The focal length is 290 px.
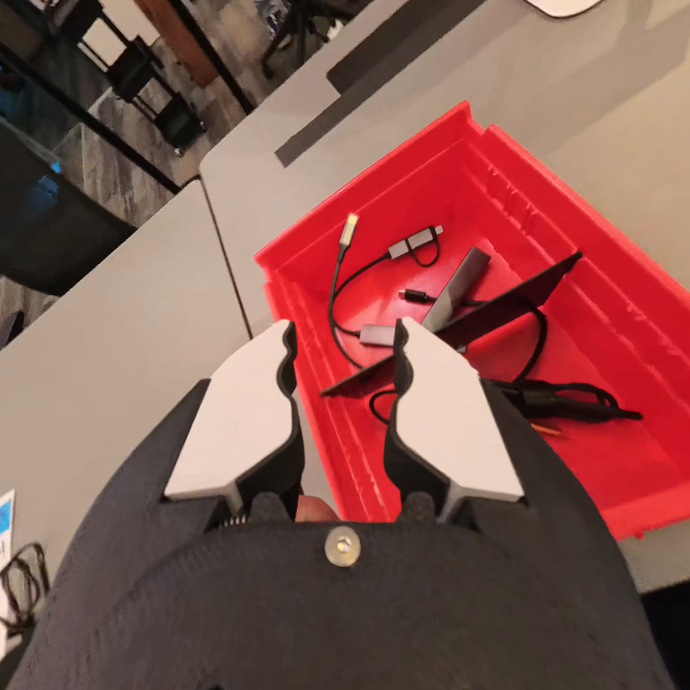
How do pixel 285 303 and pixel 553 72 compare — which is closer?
pixel 285 303

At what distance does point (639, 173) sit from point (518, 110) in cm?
14.0

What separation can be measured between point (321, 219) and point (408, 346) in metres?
0.197

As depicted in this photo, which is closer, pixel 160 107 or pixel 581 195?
pixel 581 195

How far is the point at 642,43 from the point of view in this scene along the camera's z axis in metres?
0.279

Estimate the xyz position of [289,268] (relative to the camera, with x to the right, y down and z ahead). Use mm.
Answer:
(-56, -76, 291)

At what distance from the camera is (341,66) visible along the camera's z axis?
45.5cm

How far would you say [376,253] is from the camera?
31.5 cm

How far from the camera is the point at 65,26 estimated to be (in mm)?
1373

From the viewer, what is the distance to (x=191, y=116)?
1.837 m

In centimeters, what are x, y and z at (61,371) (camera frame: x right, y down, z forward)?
(-55.6, 5.1, 56.8)

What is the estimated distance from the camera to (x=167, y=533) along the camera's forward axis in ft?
0.177

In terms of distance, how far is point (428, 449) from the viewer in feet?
0.226

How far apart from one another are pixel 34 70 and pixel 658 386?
186.8cm

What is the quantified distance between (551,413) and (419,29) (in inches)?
20.99

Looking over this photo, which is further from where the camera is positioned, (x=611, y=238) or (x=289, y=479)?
(x=611, y=238)

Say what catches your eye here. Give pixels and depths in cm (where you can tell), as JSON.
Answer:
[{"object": "loose black cable", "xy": [22, 590]}, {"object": "grey table", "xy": [112, 336], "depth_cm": 52.8}, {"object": "red bin", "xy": [616, 373], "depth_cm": 20.4}]

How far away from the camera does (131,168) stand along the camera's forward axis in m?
2.247
